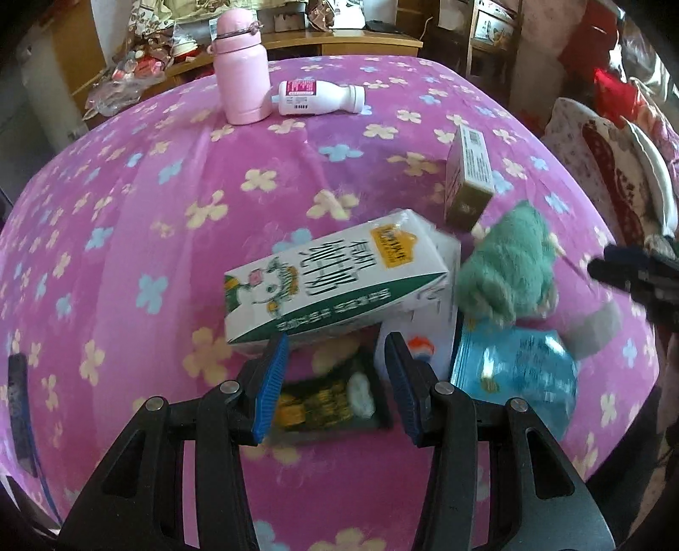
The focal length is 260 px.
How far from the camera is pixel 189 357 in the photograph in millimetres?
153

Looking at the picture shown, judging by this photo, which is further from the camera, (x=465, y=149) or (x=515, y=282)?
(x=465, y=149)

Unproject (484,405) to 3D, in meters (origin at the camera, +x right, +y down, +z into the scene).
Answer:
(0.050, 0.044, 0.070)

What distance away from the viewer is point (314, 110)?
28.3 cm

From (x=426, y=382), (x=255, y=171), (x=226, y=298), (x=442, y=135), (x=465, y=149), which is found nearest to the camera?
(x=426, y=382)

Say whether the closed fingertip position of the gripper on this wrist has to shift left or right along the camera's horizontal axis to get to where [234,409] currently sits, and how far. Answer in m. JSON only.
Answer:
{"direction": "left", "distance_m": 0.031}

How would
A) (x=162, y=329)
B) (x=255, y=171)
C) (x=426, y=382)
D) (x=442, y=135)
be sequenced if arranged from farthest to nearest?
(x=442, y=135) → (x=255, y=171) → (x=162, y=329) → (x=426, y=382)

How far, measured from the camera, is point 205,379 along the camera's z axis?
0.482 feet

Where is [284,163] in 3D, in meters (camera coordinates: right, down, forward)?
(-0.052, -0.116, 0.245)

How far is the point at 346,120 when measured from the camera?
29.1cm

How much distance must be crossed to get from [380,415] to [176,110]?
0.558 meters

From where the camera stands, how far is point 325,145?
26.1 centimetres

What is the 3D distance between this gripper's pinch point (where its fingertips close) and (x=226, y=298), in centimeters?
6.7

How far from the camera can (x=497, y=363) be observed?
0.134 metres

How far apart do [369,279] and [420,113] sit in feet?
1.051

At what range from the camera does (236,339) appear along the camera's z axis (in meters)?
0.126

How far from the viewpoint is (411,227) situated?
14.0 centimetres

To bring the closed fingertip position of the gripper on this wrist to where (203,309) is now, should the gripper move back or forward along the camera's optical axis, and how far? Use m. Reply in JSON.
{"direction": "forward", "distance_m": 0.040}

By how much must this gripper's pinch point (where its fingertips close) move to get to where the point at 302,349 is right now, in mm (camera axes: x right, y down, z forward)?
(-21, 10, 28)

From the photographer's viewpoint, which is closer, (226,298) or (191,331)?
(226,298)

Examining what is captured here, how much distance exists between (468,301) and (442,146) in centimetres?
22.7

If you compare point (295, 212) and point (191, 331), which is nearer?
point (191, 331)

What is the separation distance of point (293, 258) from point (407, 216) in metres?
0.069

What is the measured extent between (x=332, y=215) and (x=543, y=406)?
213mm

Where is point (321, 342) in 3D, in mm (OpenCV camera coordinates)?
(-9, 41, 161)

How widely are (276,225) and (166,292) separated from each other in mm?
106

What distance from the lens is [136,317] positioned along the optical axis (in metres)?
0.165
